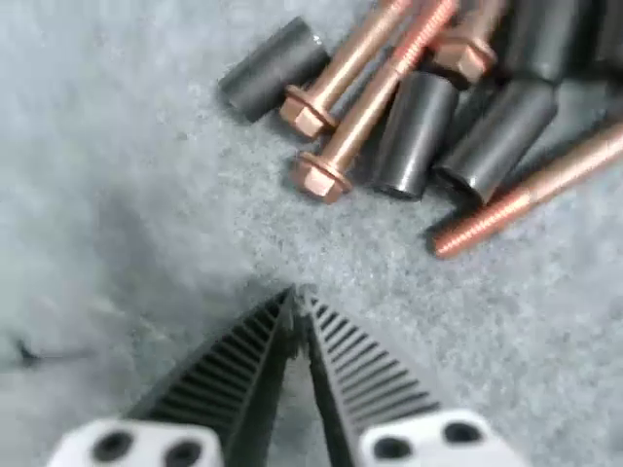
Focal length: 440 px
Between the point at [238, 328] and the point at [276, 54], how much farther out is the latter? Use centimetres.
3 cm

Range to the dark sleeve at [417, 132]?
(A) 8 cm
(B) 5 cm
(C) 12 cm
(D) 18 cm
C

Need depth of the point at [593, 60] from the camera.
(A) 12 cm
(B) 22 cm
A

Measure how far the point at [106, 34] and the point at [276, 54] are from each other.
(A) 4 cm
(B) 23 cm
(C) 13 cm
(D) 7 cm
D

